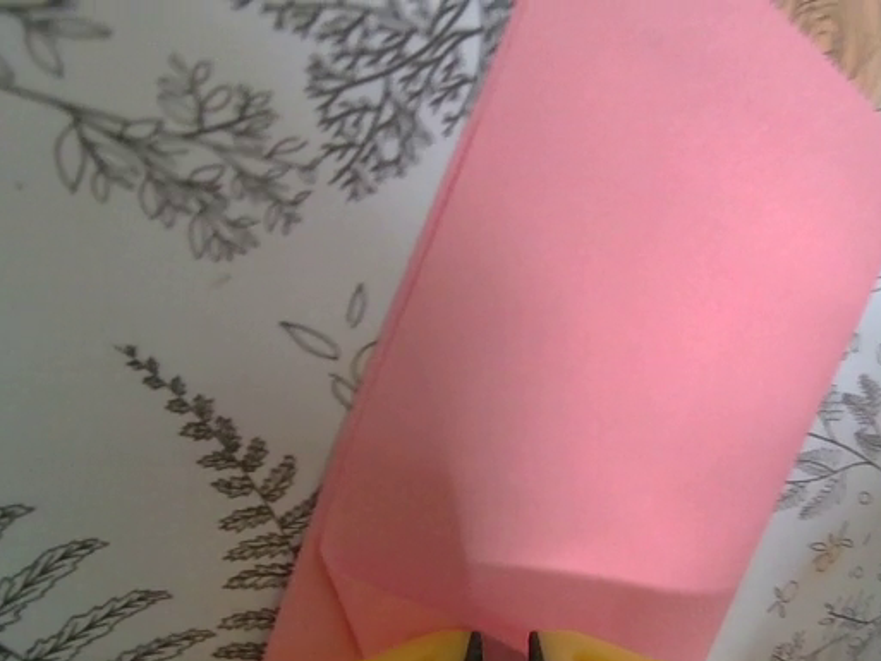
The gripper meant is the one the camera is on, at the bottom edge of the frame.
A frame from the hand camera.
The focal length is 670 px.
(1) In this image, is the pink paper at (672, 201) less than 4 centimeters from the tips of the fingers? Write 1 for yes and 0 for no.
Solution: 0
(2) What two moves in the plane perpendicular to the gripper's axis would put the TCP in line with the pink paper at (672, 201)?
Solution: right: 2.5 centimeters; up: 5.7 centimeters
